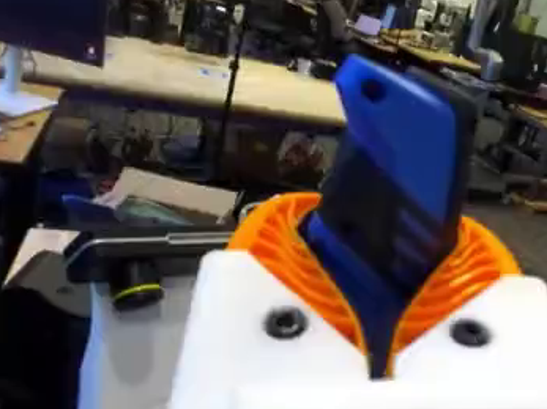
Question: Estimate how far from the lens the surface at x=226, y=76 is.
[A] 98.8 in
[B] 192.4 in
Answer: A

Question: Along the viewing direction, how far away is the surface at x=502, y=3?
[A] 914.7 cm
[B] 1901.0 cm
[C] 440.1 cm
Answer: C

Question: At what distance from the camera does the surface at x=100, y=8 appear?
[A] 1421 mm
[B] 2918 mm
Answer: A

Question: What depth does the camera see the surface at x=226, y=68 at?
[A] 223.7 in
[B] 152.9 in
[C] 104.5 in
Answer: C

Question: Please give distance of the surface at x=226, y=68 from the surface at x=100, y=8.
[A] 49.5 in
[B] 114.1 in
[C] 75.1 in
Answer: A

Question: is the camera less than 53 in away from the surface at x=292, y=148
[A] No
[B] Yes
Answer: A

